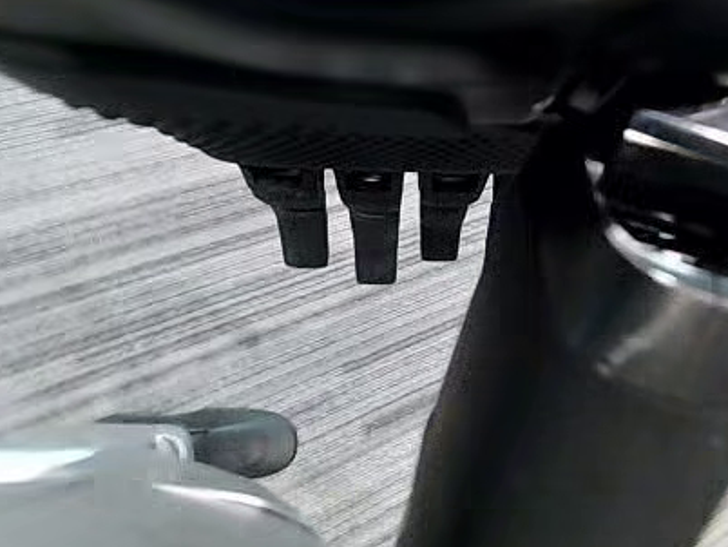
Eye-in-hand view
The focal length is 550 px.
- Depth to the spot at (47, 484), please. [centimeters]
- 12.9 centimeters
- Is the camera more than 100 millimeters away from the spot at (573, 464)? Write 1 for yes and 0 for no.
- 0
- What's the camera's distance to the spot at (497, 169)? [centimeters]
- 7.9 centimeters
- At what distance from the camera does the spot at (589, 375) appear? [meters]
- 0.058 meters
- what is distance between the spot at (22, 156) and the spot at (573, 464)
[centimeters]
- 60.3 centimeters
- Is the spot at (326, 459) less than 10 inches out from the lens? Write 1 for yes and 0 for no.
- 0
